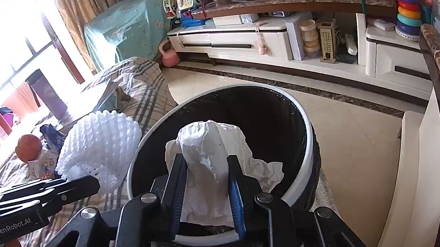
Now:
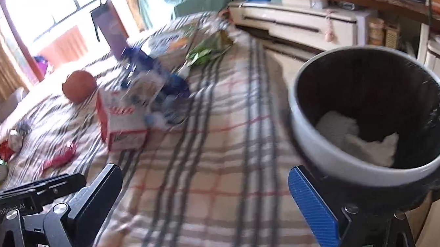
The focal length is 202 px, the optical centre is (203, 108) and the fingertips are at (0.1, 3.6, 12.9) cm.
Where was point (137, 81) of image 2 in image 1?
[43, 157]
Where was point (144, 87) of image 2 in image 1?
[47, 161]
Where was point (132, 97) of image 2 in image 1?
[45, 168]
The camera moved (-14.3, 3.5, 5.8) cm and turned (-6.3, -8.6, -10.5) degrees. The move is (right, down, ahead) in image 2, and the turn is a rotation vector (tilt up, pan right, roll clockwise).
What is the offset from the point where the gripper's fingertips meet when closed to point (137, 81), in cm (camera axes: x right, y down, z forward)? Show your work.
Same point in image 1: (43, 157)
Lens distortion: too large to triangulate
Depth ≈ 20.4 cm
Right of the camera ≈ -7.0 cm
Down from the camera ≈ -2.8 cm
Offset = (right, down, depth) - fingertips = (-7.0, -2.8, 20.4) - (0.1, 3.6, 12.9) = (-7.1, -6.4, 7.5) cm
Between the fingers? no
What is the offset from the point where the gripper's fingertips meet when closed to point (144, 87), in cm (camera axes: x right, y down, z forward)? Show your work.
Same point in image 1: (47, 161)
Lens distortion: too large to triangulate
Depth ≈ 21.0 cm
Right of the camera ≈ -6.4 cm
Down from the camera ≈ -2.3 cm
Offset = (right, down, depth) - fingertips = (-6.4, -2.3, 21.0) - (0.1, 3.6, 12.9) = (-6.5, -5.9, 8.1) cm
Between the fingers? no
